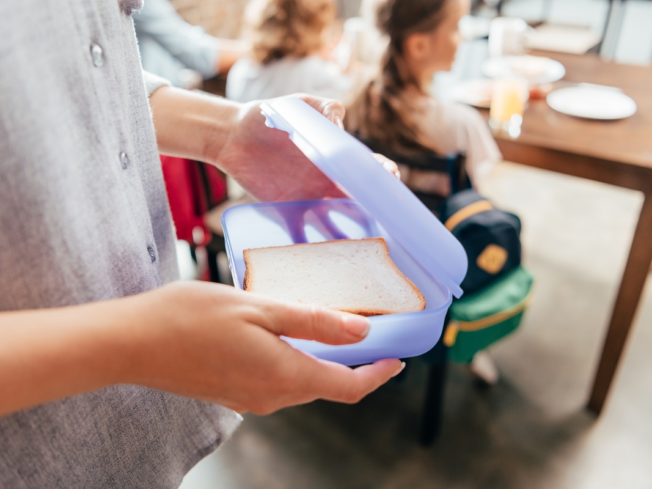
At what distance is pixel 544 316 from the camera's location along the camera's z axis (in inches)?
81.3

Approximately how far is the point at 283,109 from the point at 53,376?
39 centimetres

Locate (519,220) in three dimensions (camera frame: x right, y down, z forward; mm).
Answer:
(505, -61, 1357)

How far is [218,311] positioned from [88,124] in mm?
208

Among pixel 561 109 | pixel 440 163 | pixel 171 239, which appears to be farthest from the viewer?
pixel 561 109

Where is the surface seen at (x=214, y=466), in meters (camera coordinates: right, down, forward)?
(-0.33, 0.65, 1.52)

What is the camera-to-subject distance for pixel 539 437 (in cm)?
160

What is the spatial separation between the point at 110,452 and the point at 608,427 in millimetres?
1596

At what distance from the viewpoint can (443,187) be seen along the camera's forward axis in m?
1.40

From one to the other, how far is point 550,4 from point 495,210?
3726mm

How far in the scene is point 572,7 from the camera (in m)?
4.14

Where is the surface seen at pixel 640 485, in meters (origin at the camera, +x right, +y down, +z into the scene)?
(0.87, 0.67, 1.45)

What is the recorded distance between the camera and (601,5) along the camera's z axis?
4.06m

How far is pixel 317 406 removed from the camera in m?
1.71

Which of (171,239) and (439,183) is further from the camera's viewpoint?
(439,183)

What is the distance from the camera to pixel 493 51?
80.9 inches

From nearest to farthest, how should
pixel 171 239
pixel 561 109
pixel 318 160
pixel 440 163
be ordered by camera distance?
pixel 318 160 < pixel 171 239 < pixel 440 163 < pixel 561 109

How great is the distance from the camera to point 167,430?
60 cm

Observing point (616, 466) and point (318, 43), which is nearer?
point (616, 466)

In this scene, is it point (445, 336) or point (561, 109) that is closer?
point (445, 336)

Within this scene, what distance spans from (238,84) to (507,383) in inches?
58.1

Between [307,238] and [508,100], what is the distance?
1129 millimetres

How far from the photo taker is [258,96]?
1.91 meters
